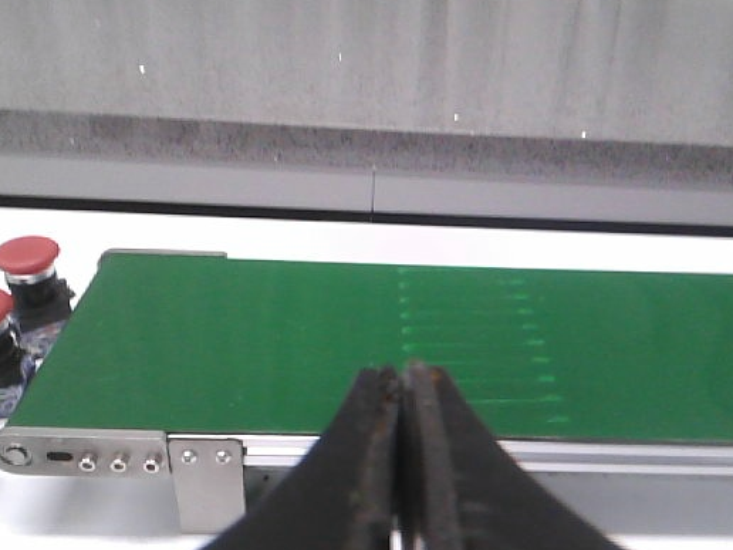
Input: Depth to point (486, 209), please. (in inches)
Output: 24.8 inches
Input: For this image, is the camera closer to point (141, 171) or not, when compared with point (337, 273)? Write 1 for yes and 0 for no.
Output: 0
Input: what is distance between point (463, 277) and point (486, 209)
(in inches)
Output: 7.9 inches
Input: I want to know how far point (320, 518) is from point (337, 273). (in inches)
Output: 14.7 inches
